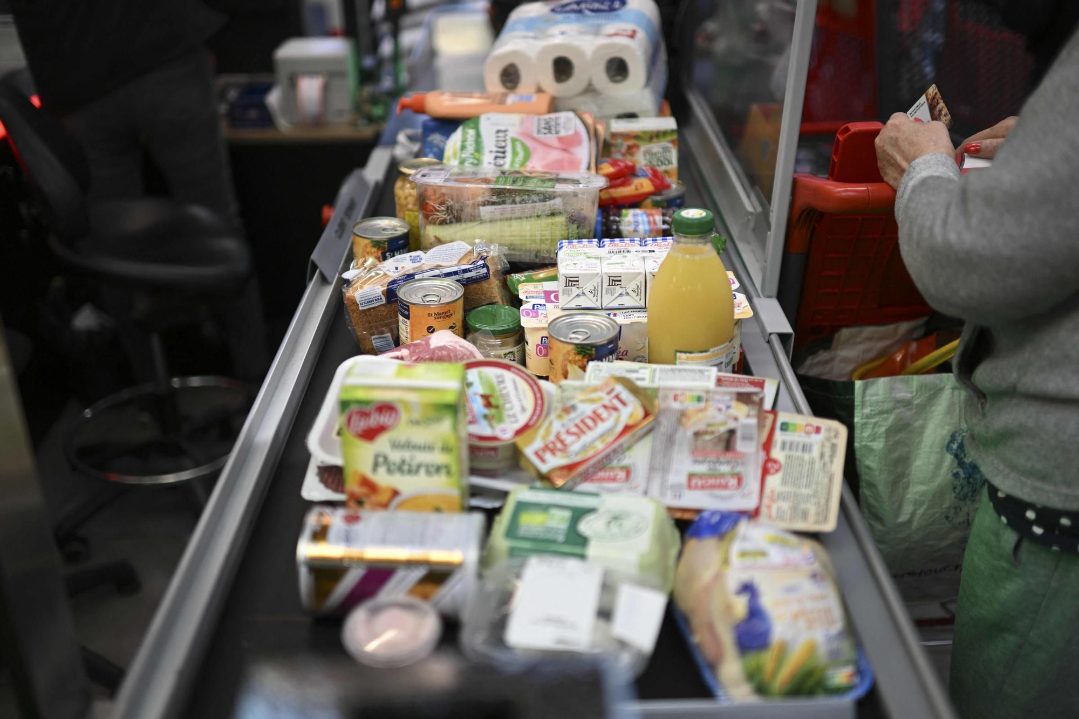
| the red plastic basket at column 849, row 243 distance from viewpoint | 1.888 metres |
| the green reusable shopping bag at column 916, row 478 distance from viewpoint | 1.803 metres |
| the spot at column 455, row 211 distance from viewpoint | 1.894 metres |
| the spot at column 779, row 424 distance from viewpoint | 1.459 metres |
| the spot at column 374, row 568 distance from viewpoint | 1.272 metres |
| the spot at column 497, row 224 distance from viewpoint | 1.883 metres |
